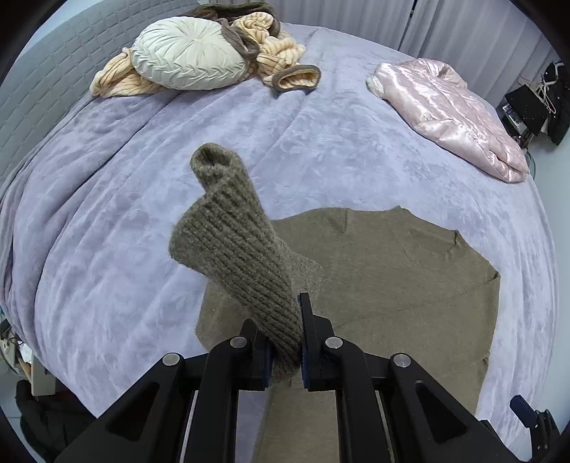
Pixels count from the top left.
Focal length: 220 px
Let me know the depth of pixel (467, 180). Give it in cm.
38.9
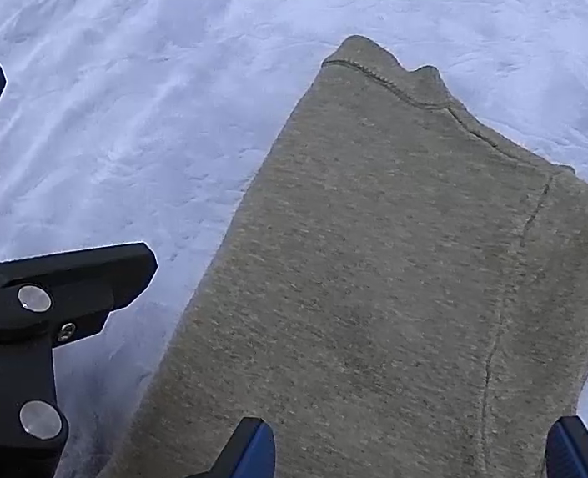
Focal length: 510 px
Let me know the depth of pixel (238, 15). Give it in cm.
34.1
